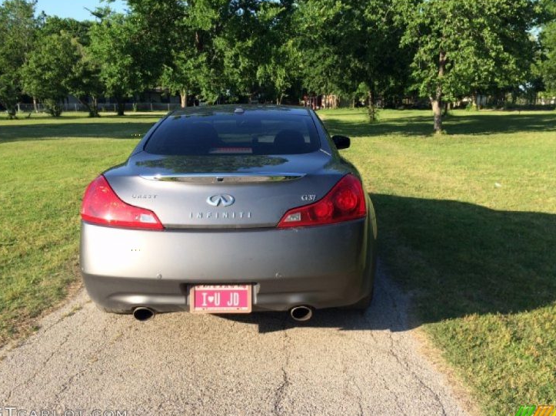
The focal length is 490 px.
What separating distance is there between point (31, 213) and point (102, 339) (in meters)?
4.76

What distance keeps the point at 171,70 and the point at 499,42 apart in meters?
16.1

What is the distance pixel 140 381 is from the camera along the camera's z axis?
2971 mm

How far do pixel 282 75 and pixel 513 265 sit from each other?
2417 centimetres

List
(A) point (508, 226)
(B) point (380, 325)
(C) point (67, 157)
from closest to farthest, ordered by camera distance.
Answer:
(B) point (380, 325) < (A) point (508, 226) < (C) point (67, 157)

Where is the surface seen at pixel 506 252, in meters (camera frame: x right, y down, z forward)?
(2.50, 0.48, 5.34)

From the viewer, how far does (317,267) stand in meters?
3.01

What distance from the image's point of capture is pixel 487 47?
2181 centimetres

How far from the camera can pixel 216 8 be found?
991 inches

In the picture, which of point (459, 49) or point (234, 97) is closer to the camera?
point (459, 49)

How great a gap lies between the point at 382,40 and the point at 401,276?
24.8 metres

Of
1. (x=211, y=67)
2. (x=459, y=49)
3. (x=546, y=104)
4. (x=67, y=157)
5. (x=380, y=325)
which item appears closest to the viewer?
(x=380, y=325)

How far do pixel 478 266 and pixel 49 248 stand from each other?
15.5ft

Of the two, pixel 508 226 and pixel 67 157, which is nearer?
pixel 508 226

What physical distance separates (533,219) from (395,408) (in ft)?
16.8

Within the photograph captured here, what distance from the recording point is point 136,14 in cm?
2571

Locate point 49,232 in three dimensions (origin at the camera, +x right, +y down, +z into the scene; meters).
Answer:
(-2.98, 0.32, 6.45)

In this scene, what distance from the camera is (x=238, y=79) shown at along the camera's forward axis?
84.9ft

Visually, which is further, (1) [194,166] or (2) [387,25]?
(2) [387,25]

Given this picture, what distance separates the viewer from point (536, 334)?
11.2ft

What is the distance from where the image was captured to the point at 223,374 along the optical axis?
3.06 meters

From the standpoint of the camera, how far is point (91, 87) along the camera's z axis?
181ft

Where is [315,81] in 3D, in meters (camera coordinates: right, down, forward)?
(2.75, -9.21, 35.80)
